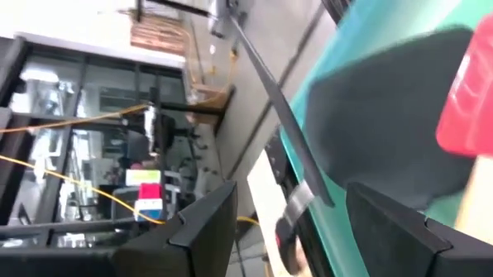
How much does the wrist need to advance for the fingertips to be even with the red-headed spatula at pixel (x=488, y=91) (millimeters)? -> 42 mm
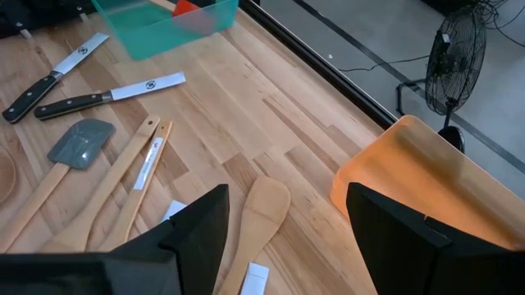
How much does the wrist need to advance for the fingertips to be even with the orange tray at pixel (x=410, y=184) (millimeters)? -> 282 mm
